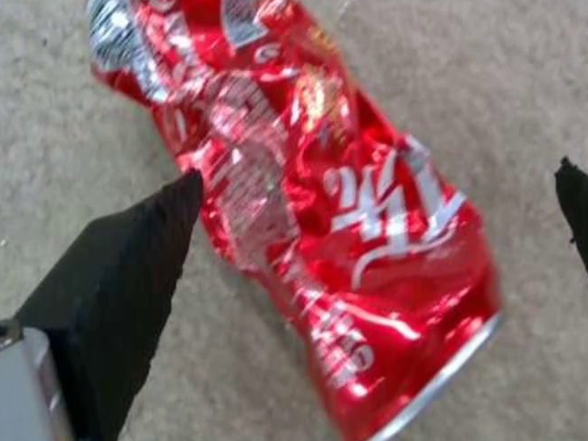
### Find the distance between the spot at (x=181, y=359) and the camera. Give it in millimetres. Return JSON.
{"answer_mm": 153}

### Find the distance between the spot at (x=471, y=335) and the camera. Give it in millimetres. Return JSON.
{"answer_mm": 105}

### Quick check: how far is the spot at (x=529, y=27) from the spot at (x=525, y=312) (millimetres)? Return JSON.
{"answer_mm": 86}

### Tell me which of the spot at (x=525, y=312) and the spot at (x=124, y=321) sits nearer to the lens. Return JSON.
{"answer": "spot at (x=124, y=321)"}

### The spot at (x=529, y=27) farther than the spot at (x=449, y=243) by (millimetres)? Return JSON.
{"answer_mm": 45}

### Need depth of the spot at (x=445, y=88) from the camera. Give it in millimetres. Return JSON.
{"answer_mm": 162}

